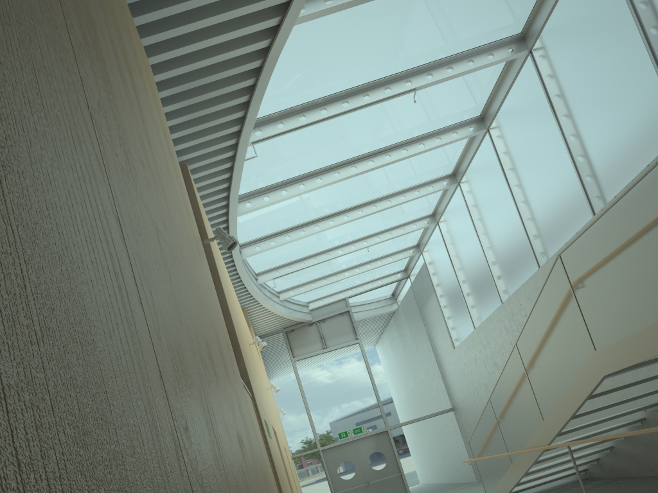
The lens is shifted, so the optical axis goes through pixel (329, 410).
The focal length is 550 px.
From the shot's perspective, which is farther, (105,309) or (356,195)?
(356,195)

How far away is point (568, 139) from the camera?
7122 millimetres

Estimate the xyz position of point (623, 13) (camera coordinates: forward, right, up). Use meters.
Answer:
(5.67, 3.06, 4.12)

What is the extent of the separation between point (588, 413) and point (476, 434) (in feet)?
10.0

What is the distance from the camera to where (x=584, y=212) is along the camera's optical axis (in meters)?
7.24

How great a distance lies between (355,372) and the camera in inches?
604

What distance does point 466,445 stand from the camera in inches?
593

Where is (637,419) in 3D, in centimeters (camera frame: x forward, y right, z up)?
(724, 410, -13)

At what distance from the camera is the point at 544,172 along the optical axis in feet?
25.8

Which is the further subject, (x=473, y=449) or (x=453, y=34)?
(x=473, y=449)

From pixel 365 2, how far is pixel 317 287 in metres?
8.46

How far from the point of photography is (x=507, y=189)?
29.4 ft

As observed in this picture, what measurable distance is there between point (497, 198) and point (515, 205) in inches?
24.3

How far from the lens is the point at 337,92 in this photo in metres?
7.03

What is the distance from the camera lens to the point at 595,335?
507cm

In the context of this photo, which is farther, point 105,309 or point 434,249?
point 434,249

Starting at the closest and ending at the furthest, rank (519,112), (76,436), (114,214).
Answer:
(76,436)
(114,214)
(519,112)

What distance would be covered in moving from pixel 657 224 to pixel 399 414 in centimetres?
1138

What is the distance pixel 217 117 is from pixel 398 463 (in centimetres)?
1066

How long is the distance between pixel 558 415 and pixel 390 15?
4.86m

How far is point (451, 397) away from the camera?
49.6 ft

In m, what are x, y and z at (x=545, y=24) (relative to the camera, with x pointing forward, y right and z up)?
(6.91, 2.74, 4.88)

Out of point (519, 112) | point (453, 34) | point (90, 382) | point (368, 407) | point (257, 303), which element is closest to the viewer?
point (90, 382)
